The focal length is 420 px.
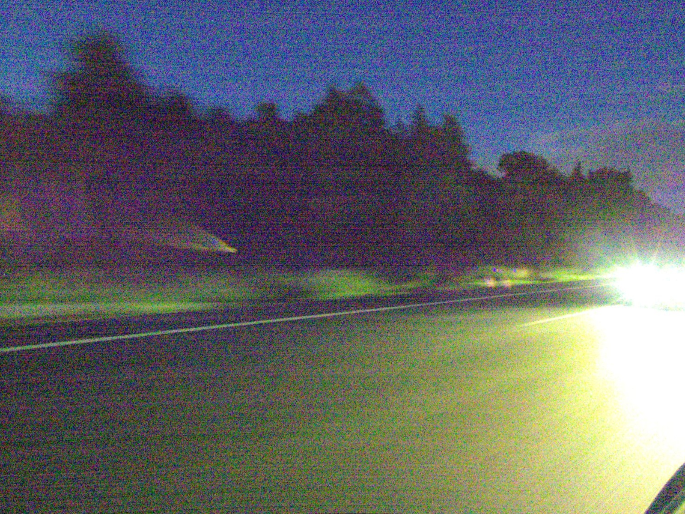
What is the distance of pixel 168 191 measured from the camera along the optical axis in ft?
56.0

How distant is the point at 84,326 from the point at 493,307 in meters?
10.2

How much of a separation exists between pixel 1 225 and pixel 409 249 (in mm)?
17974

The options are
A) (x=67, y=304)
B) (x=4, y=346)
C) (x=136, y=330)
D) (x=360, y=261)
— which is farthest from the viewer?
(x=360, y=261)

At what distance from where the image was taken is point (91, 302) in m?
10.8

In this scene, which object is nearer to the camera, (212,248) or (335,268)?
(212,248)

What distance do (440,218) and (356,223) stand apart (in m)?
7.28

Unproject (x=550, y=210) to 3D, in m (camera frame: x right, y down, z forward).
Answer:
(19.11, -4.06, 38.31)

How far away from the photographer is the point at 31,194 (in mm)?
14332

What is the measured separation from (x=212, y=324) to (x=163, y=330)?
1.04 m

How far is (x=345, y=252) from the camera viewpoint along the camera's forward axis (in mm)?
21178

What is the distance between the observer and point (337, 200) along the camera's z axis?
72.9ft

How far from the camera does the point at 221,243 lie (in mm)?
17694

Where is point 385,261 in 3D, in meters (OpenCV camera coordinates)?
(2.31, 0.21, 22.22)

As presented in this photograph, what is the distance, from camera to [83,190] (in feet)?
48.4

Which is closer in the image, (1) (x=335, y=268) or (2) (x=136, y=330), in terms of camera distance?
(2) (x=136, y=330)

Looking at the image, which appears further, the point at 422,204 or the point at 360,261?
the point at 422,204

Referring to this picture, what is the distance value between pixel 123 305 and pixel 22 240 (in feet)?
18.5

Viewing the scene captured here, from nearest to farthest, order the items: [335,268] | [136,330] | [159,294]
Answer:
[136,330], [159,294], [335,268]

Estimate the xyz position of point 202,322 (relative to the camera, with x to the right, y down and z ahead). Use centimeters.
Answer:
(-307, 138, 947)

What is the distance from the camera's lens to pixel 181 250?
16325 mm

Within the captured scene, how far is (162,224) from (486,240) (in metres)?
21.2

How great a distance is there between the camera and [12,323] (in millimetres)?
9388
